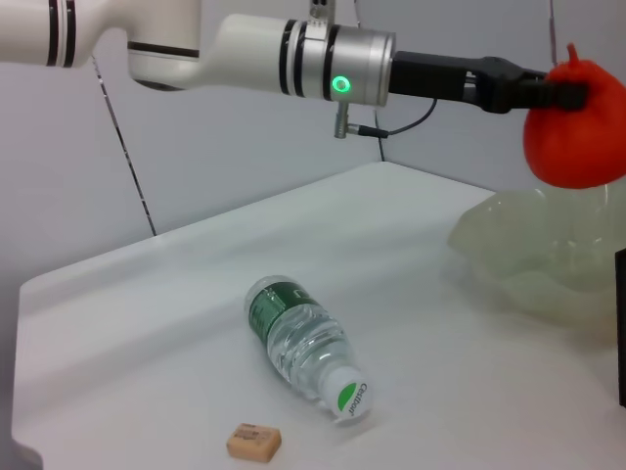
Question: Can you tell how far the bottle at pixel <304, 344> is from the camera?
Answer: around 17.4 in

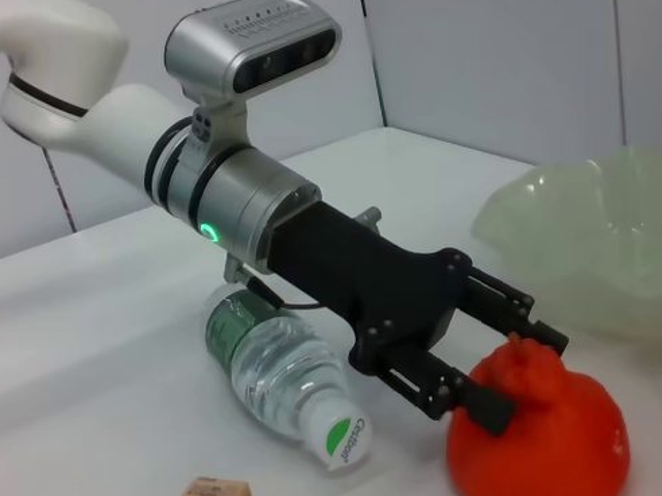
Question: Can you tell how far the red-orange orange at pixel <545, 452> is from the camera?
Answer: around 14.0 in

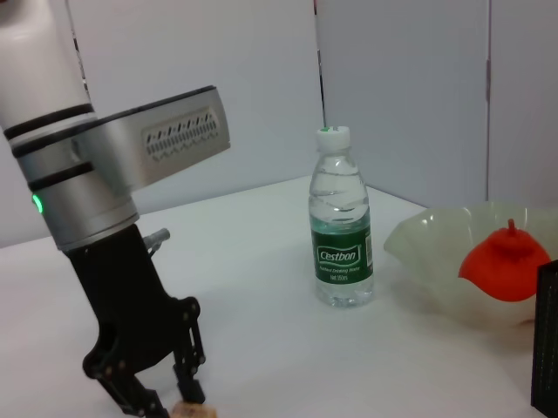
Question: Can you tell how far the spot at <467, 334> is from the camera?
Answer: around 18.5 in

